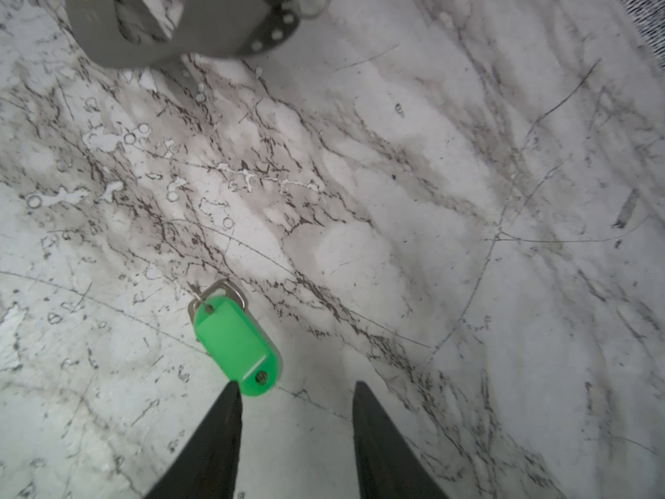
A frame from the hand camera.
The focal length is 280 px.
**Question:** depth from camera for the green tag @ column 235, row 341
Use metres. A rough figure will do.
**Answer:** roughly 0.12 m

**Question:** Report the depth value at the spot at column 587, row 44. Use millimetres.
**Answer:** roughly 259 mm

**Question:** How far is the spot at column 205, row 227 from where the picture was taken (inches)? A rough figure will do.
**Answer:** roughly 5 in

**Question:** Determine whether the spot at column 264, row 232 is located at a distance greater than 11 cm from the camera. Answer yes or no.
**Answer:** yes

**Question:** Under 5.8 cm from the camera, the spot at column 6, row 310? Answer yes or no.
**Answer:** no

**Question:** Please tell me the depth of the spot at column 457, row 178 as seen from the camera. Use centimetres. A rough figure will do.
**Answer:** roughly 19 cm

